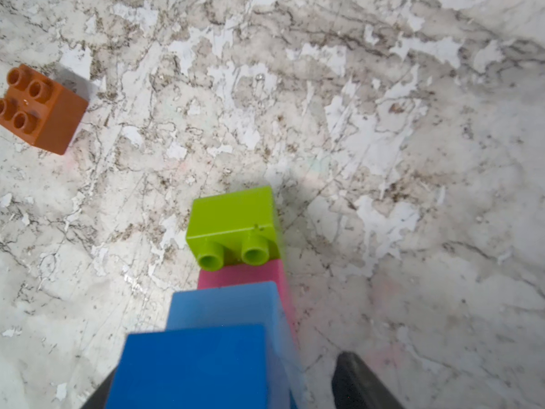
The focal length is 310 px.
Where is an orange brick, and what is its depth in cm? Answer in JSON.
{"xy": [39, 110], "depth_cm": 15.2}
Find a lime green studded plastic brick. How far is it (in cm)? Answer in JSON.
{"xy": [234, 232], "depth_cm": 10.4}
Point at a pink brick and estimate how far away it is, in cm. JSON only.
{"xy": [243, 274], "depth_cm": 11.1}
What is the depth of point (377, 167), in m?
0.129
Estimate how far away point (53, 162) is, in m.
0.171
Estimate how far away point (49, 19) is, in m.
0.184
